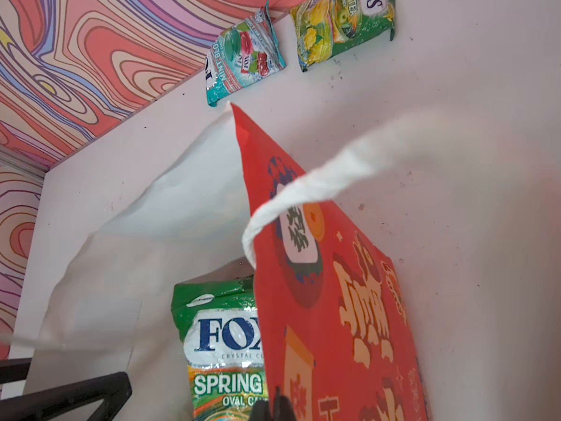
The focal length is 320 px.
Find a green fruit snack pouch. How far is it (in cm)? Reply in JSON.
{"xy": [242, 57], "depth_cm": 53.3}
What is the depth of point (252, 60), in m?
0.53
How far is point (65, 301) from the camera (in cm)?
19.3
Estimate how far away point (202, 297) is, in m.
0.22
